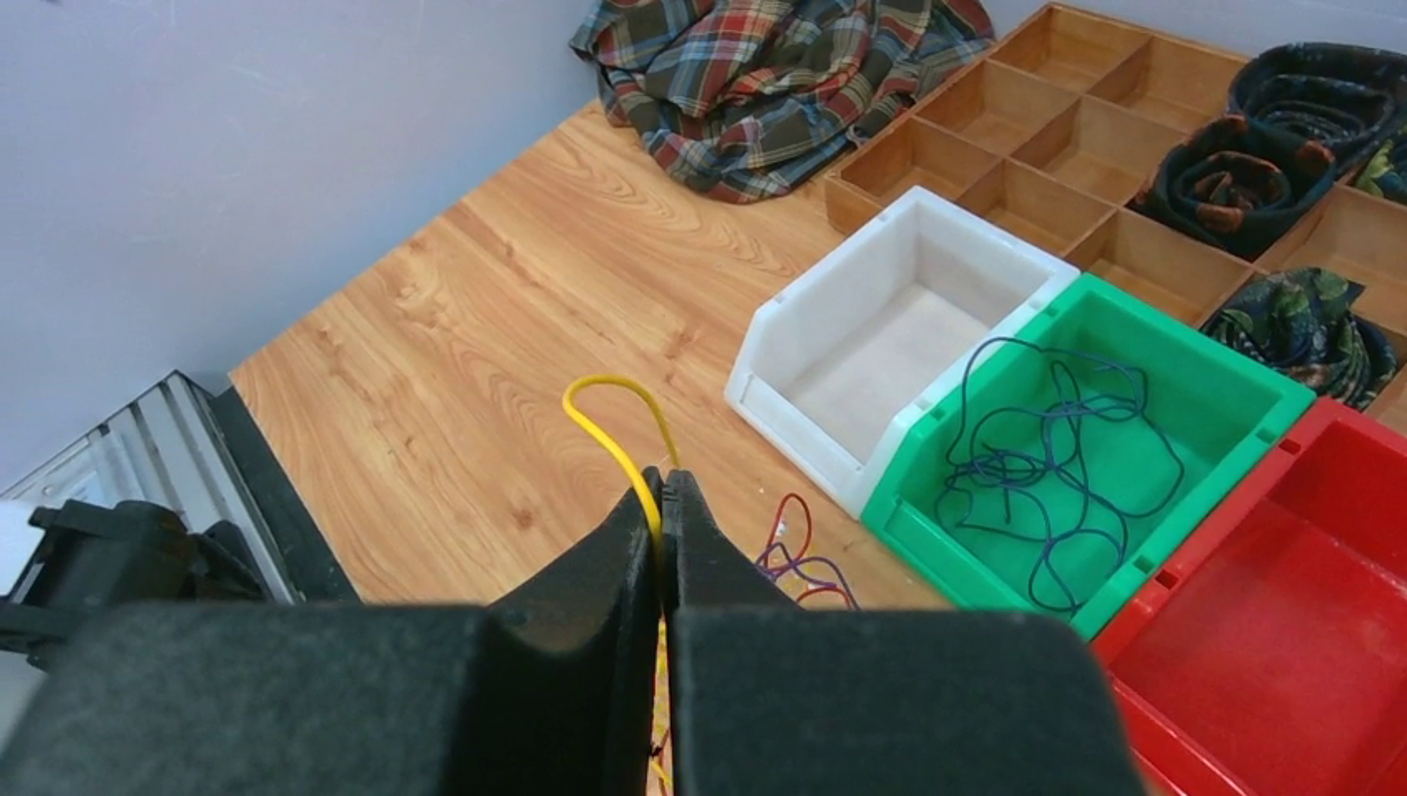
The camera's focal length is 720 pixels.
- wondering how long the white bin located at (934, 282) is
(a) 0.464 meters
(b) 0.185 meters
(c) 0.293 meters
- b
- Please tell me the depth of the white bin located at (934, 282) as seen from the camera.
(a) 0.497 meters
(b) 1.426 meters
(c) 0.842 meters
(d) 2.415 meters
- a
